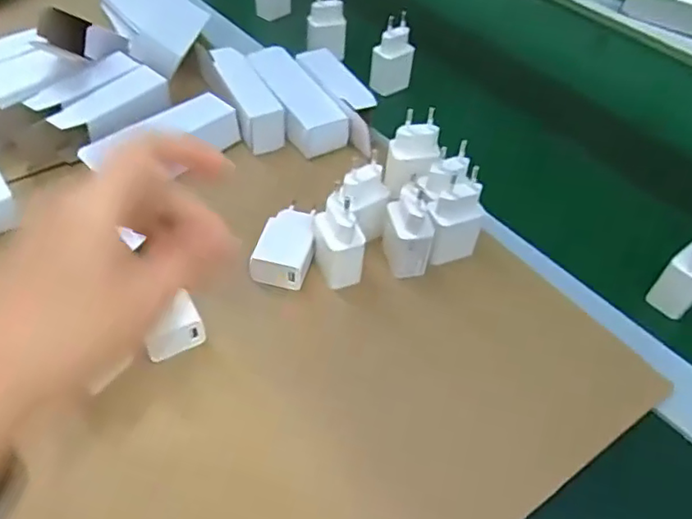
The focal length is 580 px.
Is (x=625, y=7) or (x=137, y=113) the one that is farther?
(x=625, y=7)

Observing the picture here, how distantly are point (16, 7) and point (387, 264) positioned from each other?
1.969 ft

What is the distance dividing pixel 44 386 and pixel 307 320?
0.229 meters

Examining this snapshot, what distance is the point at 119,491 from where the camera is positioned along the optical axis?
1.074 feet

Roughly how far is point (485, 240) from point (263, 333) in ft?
0.633

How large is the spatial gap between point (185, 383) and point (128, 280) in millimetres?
175

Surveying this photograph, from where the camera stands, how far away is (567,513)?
33.7cm

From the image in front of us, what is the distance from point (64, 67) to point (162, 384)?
0.331m

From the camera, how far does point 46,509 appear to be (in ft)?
1.005

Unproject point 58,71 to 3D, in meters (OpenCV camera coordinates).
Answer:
(-0.262, -0.172, 0.523)

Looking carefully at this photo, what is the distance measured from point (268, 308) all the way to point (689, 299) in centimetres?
30.6

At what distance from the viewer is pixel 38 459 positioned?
12.36 inches

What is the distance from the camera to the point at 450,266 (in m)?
0.452

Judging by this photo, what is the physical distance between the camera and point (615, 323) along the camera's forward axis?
1.366 ft

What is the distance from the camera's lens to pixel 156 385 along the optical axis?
14.30 inches

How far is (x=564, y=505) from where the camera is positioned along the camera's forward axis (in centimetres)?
34.0

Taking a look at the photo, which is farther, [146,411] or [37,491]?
[146,411]

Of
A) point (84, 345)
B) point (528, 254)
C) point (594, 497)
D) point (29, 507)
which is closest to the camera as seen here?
point (84, 345)

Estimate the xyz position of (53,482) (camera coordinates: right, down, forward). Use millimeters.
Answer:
(-162, 123, 313)

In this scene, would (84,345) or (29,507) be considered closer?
(84,345)

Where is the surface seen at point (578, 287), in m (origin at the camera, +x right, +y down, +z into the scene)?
(0.173, 0.021, 0.440)

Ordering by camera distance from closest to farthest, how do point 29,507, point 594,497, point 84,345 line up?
1. point 84,345
2. point 29,507
3. point 594,497

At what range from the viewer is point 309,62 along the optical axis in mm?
575
